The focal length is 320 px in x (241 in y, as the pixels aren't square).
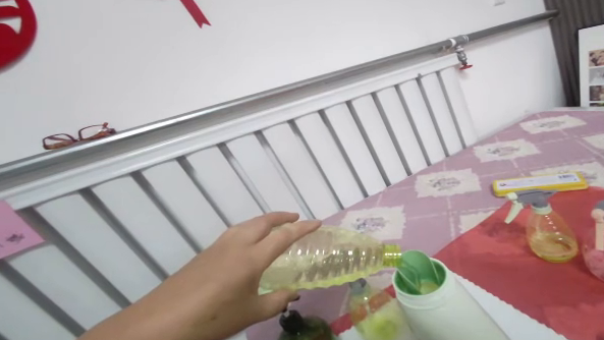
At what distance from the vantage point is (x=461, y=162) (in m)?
1.041

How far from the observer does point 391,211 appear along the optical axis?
0.912m

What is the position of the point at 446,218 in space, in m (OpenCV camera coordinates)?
(0.371, 0.161, 0.780)

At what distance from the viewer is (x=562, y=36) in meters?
1.190

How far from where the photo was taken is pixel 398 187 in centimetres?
103.5

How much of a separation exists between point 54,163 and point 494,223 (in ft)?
3.206

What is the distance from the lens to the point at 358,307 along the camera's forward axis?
545 millimetres

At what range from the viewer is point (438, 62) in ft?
3.382

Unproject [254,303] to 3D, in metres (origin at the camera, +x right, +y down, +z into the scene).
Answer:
(-0.030, 0.128, 0.269)

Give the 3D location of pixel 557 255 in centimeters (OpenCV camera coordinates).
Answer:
(45.1, 20.1, 51.3)

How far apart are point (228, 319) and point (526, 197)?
1.578ft

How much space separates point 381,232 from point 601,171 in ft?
1.959

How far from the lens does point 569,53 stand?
1.197m

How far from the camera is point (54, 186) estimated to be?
0.816m

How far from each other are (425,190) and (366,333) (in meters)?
0.535

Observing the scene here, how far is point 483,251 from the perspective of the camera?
2.050ft
